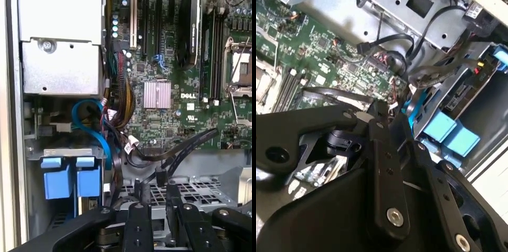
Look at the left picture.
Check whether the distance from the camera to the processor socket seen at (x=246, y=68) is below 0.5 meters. yes
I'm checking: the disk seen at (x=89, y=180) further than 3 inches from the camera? yes
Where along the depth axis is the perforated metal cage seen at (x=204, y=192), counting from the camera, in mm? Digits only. 325
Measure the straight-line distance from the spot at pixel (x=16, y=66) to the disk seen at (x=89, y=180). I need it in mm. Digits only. 118
